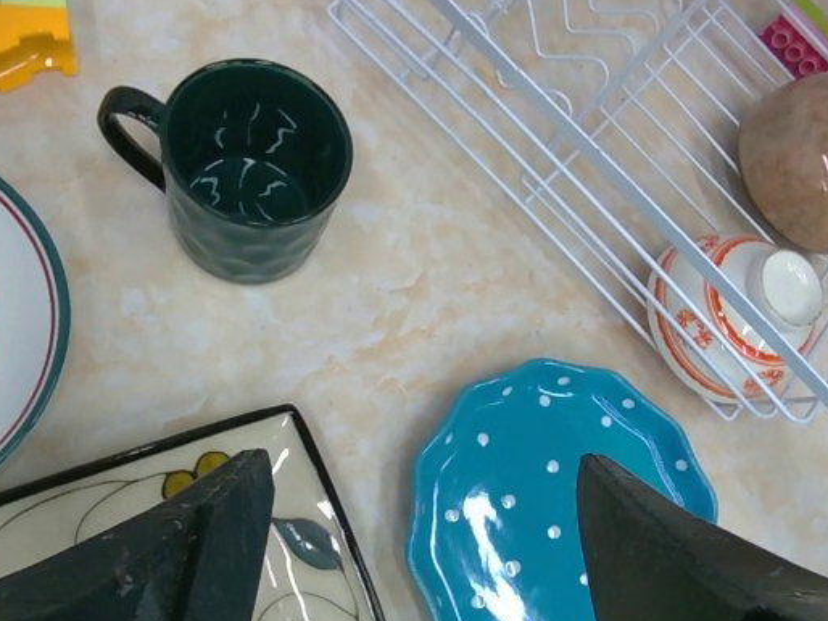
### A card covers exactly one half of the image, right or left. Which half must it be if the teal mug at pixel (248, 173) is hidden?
left

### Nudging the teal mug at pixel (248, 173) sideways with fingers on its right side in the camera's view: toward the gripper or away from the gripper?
away from the gripper

